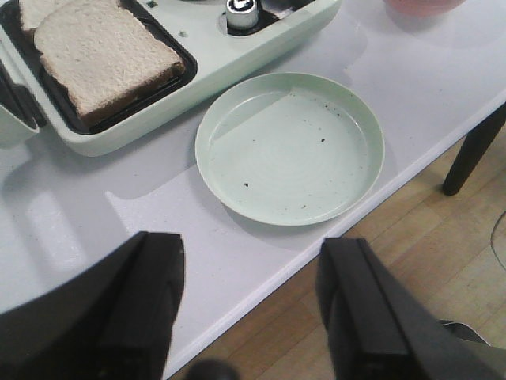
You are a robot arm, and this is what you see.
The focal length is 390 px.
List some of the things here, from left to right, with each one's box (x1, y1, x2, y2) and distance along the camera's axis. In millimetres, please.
- bread slice: [34, 0, 184, 126], 356 mm
- light green plate: [195, 73, 384, 226], 394 mm

